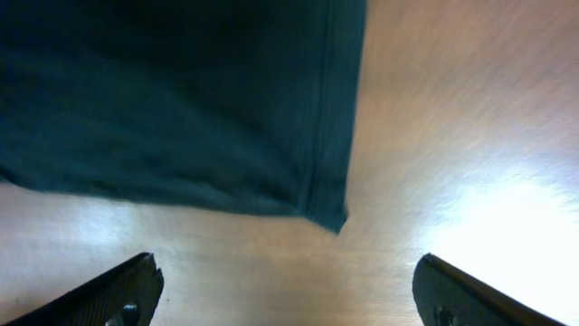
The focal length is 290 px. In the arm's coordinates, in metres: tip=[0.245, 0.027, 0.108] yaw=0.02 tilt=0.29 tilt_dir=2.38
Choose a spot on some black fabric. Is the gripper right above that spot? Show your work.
Black fabric: pixel (177, 100)
Where the gripper would land: (322, 175)
Error right in the picture ≈ -0.108 m
Error up in the picture ≈ 0.050 m
Picture right, in the arm's axes = (cos(yaw), sin(yaw)) = (cos(0.02), sin(0.02)) = (1.000, 0.020)
Picture up, in the arm's axes = (-sin(yaw), cos(yaw)) = (-0.020, 1.000)
Move = error right × picture right + error up × picture up = -0.108 × (1.000, 0.020) + 0.050 × (-0.020, 1.000) = (-0.109, 0.048) m
Goal = tip + move = (0.245, 0.027) + (-0.109, 0.048) = (0.136, 0.075) m
Length of the move = √((-0.109)² + 0.048²) = 0.119 m
Lined up (within 0.02 m)? 0.119 ≥ 0.02, so no
